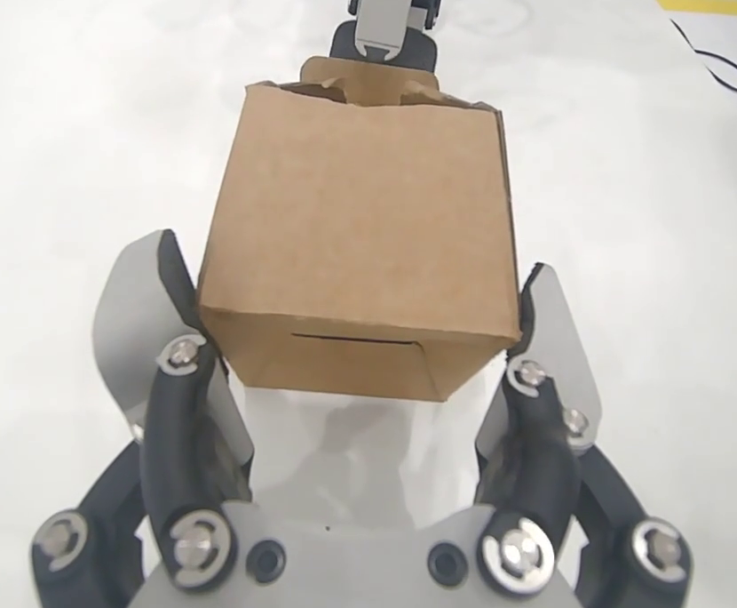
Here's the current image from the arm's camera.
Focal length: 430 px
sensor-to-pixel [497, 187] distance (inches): 4.5
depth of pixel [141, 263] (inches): 3.9
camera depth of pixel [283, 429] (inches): 6.5
